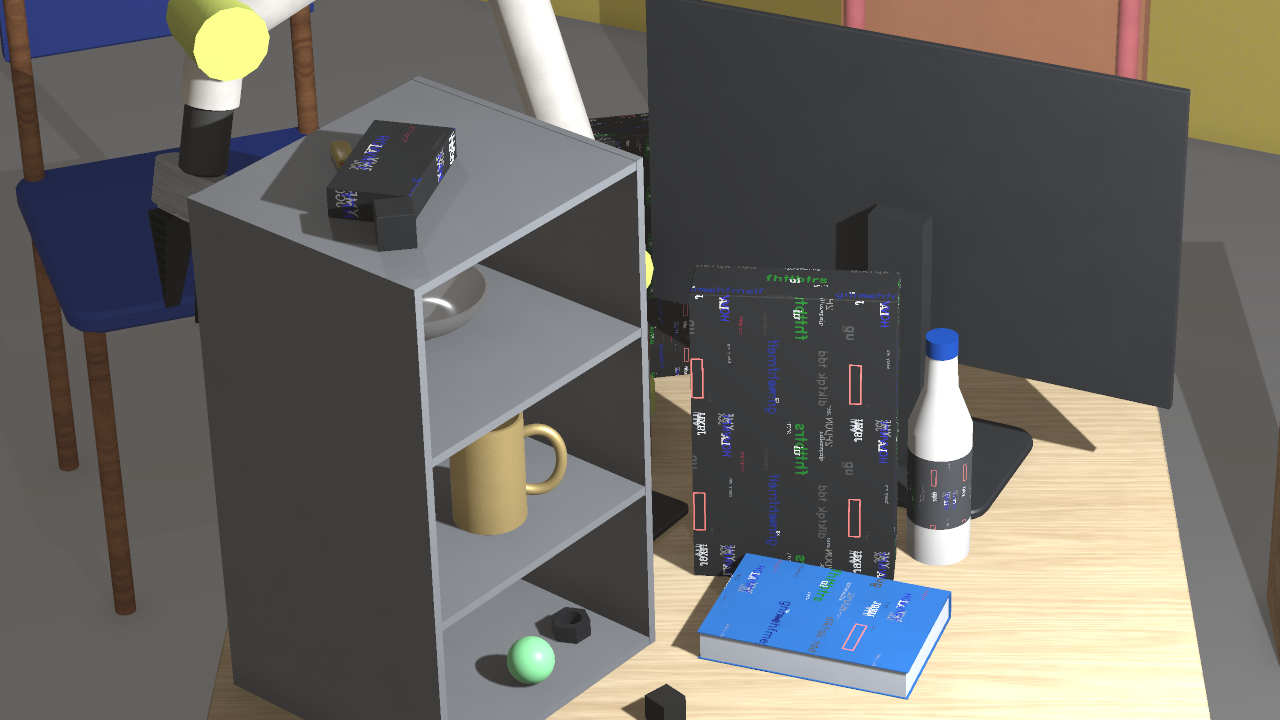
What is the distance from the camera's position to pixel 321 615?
127.44 inches

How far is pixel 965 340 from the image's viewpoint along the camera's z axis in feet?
11.70

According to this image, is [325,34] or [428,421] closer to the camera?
[428,421]

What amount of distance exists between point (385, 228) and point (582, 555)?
0.51 m

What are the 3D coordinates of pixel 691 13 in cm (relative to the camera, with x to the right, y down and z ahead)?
(4.8, -32.6, 352.5)

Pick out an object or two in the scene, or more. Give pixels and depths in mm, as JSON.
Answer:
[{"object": "ball", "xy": [530, 660], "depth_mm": 3317}, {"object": "box", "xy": [794, 417], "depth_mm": 3400}]

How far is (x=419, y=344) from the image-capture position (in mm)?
2999

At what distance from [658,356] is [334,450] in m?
0.73

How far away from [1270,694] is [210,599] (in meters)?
1.39

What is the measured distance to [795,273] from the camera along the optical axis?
3374mm

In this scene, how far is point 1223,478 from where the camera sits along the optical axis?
16.984 ft

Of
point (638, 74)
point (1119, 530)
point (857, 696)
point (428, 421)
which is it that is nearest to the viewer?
point (428, 421)

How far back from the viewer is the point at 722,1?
20.786ft

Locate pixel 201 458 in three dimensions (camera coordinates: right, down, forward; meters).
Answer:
(-0.618, 0.139, 5.284)

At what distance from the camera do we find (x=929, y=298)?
3.55 m

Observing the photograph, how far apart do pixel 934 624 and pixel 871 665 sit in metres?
0.09

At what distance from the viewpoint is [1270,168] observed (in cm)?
595.6

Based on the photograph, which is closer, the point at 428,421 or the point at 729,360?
the point at 428,421
